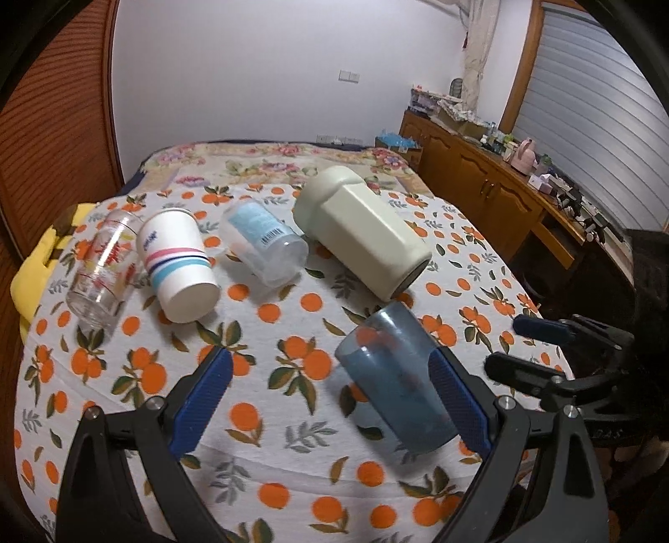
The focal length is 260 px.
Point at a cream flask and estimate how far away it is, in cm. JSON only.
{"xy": [362, 234], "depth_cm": 22.7}
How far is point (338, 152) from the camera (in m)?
1.27
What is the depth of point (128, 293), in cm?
19.7
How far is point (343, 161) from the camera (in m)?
1.21
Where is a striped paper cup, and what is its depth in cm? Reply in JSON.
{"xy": [178, 267], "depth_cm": 16.9}
